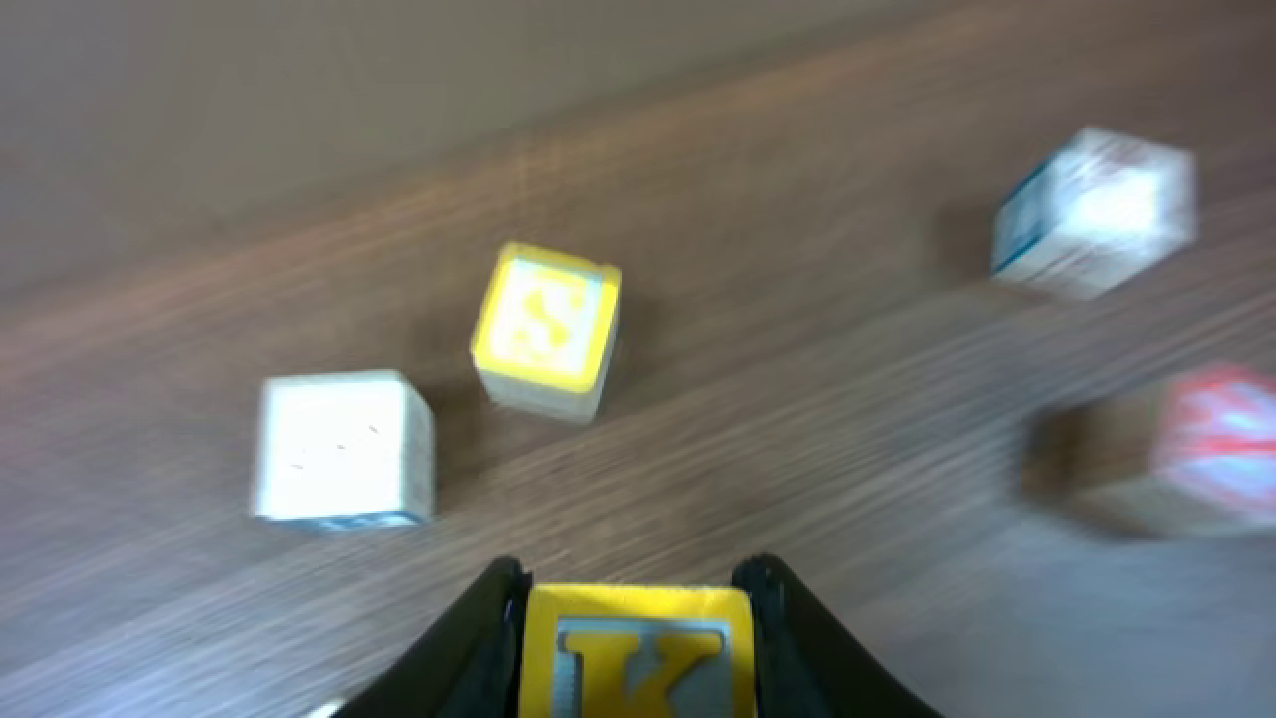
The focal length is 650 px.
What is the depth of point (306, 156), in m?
0.197
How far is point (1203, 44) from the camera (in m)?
0.238
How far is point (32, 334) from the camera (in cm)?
17.8
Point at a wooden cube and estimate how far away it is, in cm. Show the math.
Position in the image: (543, 342)
Edges: (480, 316), (610, 348)
Size in pixels = sqrt((610 - 480)^2 + (348 - 316)^2) = 134 px
True size: about 3.2 cm
Depth = focal length * true size / size in pixels = 650 * 3.2 / 134 = 15.5 cm
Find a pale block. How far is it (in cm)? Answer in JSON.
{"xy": [347, 421], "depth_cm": 14.4}
